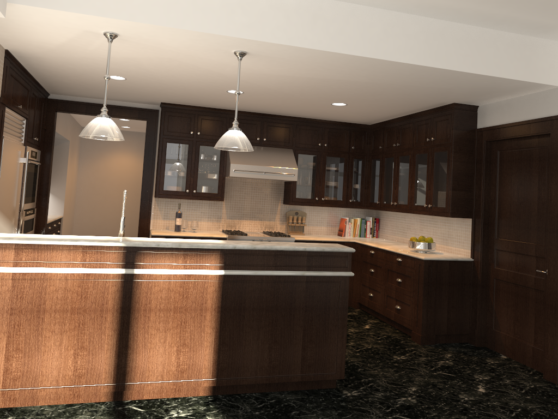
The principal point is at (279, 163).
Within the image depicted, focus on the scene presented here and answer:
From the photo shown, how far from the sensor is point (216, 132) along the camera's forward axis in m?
6.54

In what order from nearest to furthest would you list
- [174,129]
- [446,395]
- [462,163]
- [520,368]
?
[446,395] < [520,368] < [462,163] < [174,129]

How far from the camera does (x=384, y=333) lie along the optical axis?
17.7ft

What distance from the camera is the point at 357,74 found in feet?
14.2

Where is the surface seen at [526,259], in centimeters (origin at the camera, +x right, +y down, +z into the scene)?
(240, 93, 468)

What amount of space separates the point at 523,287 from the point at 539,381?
0.86 metres

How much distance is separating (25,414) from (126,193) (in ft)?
5.19

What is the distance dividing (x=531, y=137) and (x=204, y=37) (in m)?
3.31

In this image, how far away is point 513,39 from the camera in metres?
4.20

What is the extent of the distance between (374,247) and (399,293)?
80 cm

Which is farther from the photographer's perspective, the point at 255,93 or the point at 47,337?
the point at 255,93

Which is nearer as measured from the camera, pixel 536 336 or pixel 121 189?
pixel 536 336

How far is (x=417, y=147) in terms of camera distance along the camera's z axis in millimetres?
5947

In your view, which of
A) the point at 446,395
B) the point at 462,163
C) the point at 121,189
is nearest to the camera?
the point at 446,395

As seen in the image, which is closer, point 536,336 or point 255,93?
point 536,336

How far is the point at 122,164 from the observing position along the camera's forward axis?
9816mm

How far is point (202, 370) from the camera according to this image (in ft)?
11.2

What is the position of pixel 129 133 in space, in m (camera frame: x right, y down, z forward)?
(-3.06, -0.63, 9.88)

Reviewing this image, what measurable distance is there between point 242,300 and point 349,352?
170cm

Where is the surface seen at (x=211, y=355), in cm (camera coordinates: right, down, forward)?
(-48, 136, 342)

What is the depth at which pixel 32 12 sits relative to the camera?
10.6ft

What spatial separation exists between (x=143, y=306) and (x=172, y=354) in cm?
40

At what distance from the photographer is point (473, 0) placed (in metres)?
3.57
